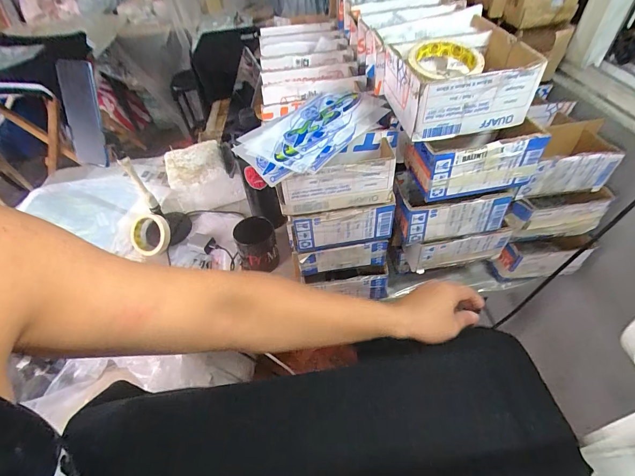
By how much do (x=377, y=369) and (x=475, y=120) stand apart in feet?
1.108

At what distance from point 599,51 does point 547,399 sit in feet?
1.958

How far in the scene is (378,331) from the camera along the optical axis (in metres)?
0.410

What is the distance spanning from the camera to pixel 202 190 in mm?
817

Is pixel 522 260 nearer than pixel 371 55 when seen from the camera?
No

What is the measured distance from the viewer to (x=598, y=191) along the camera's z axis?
55.9 centimetres

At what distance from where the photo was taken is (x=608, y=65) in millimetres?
591

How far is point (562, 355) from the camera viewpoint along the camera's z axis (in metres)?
0.684

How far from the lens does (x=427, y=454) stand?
0.369 meters

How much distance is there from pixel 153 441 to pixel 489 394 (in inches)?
15.78

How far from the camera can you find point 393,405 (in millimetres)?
401

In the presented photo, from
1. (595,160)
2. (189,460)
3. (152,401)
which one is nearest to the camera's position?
(189,460)

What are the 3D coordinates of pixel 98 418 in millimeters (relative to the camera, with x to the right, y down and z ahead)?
(-271, 225, 411)

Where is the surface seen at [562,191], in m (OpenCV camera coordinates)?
(0.406, -0.078, 0.549)

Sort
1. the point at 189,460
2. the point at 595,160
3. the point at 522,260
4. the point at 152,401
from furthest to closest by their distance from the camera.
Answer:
the point at 522,260 → the point at 595,160 → the point at 152,401 → the point at 189,460

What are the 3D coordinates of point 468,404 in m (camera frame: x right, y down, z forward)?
(0.175, 0.193, 0.384)

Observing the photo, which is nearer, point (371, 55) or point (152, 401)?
point (152, 401)

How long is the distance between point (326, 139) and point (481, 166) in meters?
0.206

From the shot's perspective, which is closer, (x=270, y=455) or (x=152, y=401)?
(x=270, y=455)

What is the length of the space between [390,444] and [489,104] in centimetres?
41.9

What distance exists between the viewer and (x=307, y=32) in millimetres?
728

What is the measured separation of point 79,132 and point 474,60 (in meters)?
0.662

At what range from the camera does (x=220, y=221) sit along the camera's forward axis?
84.1 centimetres
